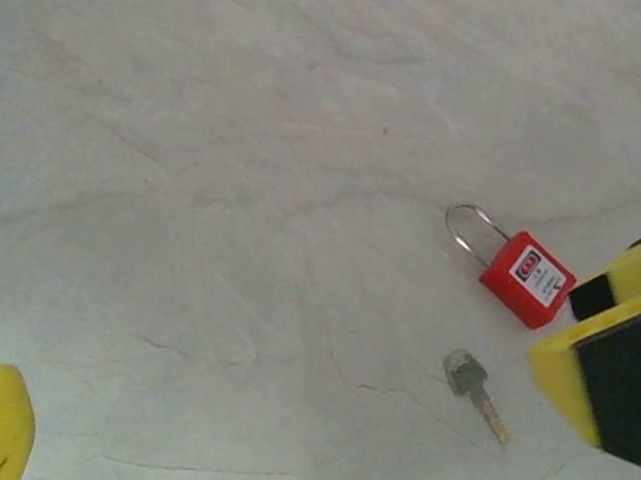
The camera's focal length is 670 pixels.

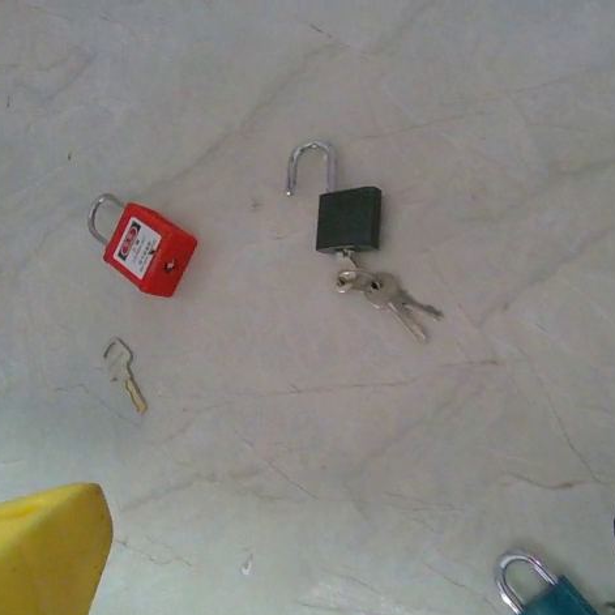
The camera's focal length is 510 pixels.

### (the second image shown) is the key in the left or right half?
left

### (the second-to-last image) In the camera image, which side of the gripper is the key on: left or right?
right

